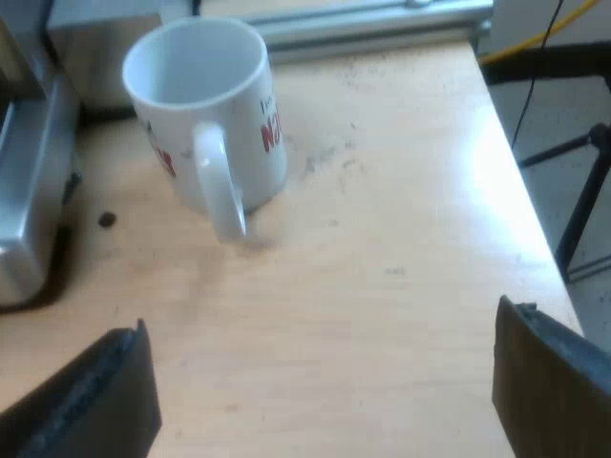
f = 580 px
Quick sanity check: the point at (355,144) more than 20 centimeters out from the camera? Yes
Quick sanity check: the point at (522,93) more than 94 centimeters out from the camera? Yes
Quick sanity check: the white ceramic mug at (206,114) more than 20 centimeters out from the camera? Yes
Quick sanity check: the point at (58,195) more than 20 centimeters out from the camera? Yes
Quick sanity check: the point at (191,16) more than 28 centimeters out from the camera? Yes
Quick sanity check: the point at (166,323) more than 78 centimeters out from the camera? No
